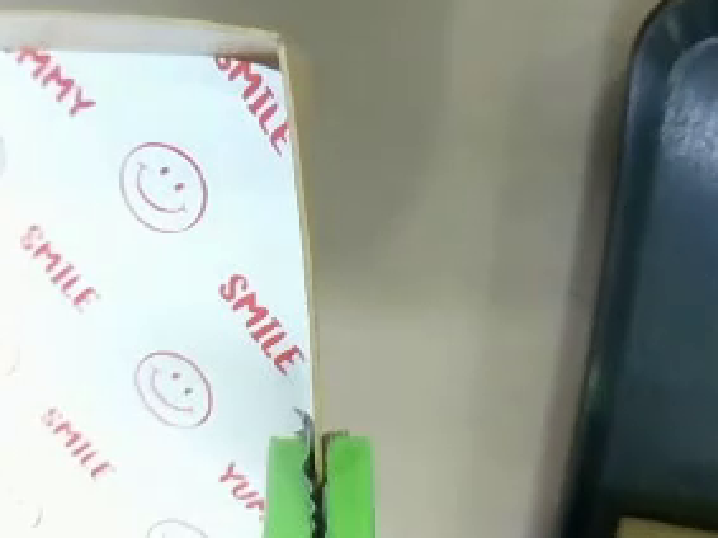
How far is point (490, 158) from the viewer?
33.3cm

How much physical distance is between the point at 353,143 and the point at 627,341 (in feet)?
0.425

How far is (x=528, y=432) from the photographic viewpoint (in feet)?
1.207

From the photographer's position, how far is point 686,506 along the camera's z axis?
36.6 cm

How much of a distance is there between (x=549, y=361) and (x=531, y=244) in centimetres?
4.9

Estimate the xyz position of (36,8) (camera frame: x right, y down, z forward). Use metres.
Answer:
(-0.125, -0.102, 0.335)

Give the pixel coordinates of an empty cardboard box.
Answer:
[34, 338]

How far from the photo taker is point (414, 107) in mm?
329

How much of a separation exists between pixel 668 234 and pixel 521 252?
0.184 ft

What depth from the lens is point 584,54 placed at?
317mm

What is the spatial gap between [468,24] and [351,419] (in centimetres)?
16.4

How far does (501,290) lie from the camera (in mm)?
350

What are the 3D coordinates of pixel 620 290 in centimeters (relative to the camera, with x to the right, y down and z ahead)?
(9.6, 0.8, 32.9)

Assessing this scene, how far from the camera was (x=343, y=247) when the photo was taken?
0.347 meters

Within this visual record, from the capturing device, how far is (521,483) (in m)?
0.376
